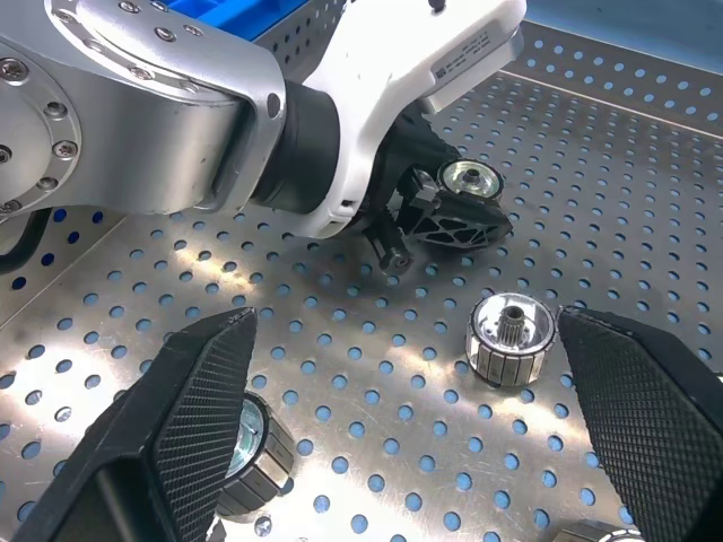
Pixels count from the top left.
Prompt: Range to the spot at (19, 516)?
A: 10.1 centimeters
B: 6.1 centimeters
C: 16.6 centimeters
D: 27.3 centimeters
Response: C

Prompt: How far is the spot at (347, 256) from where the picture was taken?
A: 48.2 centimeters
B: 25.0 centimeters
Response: B

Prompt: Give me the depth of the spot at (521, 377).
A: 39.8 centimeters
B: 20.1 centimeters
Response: B

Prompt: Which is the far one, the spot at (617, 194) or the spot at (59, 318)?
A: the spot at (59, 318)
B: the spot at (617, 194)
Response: B

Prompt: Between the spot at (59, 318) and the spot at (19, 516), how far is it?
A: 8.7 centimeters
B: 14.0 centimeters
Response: A

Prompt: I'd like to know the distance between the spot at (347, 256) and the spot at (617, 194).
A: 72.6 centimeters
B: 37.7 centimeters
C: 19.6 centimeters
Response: C

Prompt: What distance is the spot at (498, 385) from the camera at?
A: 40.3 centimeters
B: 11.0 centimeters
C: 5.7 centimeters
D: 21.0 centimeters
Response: D

